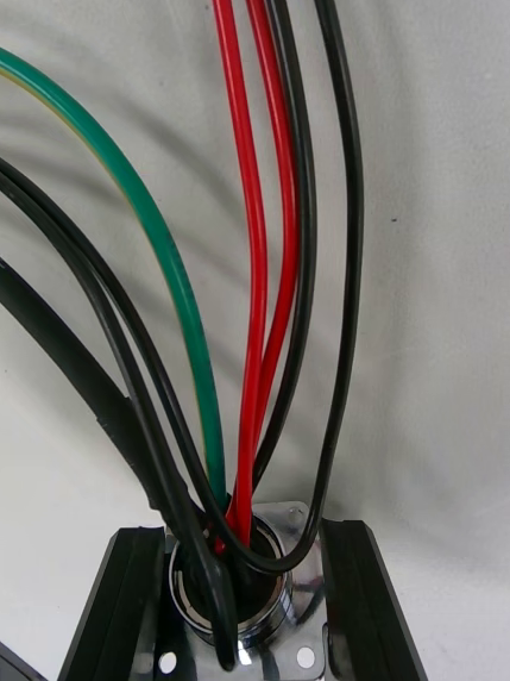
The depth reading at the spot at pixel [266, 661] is 0.089 meters.
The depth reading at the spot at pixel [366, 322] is 0.072 meters.
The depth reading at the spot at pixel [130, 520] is 0.109 meters.
